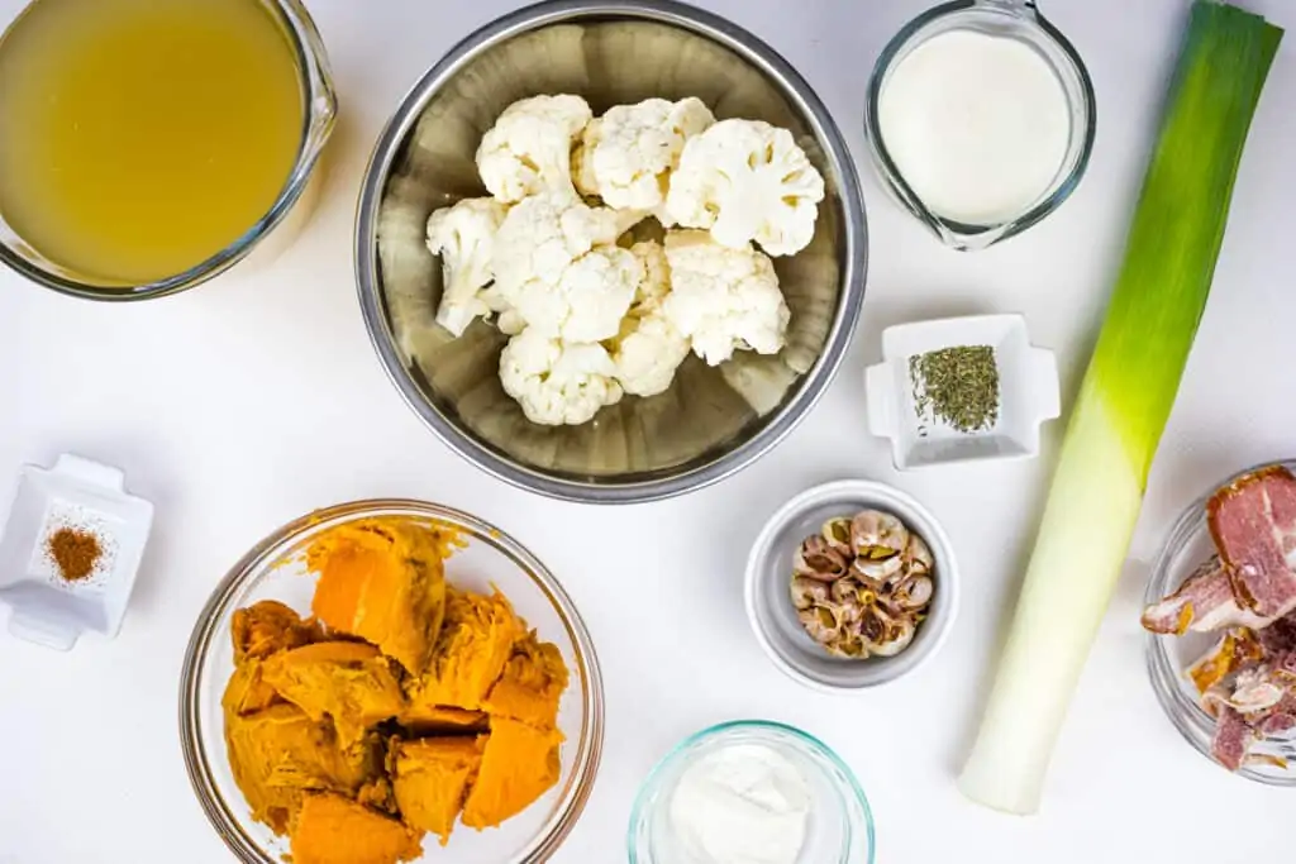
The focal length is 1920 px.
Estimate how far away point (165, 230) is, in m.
0.747
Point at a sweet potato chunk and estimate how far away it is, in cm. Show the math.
Pixel: (292, 762)
Edge pixels: (229, 758), (381, 767)
Span in the image = sqrt((381 - 229)^2 + (767 - 758)^2) = 152 px
True span: about 5.9 cm
Depth = focal length * true span / span in the image = 1920 * 5.9 / 152 = 74.5 cm
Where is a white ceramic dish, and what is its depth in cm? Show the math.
Pixel: (778, 577)
Edge pixels: (766, 652), (929, 515)
Span in the image = sqrt((929 - 766)^2 + (652 - 515)^2) = 213 px
True span: about 8.8 cm
Depth = focal length * true span / span in the image = 1920 * 8.8 / 213 = 79.3 cm
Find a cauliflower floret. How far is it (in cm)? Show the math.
Pixel: (747, 186)
Edge pixels: (680, 165), (818, 211)
Span in the image = sqrt((818 - 680)^2 + (211 - 165)^2) = 145 px
True span: about 5.4 cm
Depth = focal length * true span / span in the image = 1920 * 5.4 / 145 = 71.5 cm
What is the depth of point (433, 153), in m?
0.732
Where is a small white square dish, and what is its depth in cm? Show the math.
Pixel: (938, 434)
Edge pixels: (868, 406), (1056, 380)
Span in the image = sqrt((1056 - 868)^2 + (406 - 380)^2) = 190 px
True span: about 7.7 cm
Depth = focal length * true span / span in the image = 1920 * 7.7 / 190 = 77.8 cm
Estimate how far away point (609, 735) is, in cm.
80.6
